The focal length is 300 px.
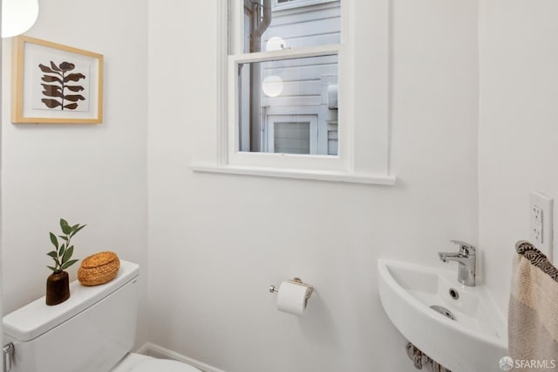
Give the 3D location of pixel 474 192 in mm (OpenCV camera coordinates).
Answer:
(714, 24, 1089)

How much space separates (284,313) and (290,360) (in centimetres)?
22

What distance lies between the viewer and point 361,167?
123 centimetres

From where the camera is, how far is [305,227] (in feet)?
4.40

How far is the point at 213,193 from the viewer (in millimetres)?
1524

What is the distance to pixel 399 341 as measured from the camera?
120cm

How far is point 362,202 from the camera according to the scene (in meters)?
1.24

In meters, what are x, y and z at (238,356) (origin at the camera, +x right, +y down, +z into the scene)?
(-0.21, 0.87, 1.52)

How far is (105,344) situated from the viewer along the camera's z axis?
3.85ft

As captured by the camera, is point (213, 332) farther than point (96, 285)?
Yes

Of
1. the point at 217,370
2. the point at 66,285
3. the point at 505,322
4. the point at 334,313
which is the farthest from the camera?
the point at 217,370

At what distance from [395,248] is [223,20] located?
52.3 inches

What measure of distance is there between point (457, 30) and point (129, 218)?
1.70 metres

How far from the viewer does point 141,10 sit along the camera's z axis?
159 centimetres

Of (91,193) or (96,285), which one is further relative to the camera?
(91,193)

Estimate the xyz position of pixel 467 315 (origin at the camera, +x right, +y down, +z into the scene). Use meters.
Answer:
(0.65, 0.45, 1.04)

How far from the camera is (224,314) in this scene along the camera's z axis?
154cm

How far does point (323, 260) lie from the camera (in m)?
1.32

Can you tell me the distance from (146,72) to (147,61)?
64mm

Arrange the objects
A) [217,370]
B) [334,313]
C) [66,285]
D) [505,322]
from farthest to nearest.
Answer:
[217,370] > [334,313] > [66,285] > [505,322]

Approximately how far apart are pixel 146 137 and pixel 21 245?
0.76m

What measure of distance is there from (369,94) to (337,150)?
274 mm
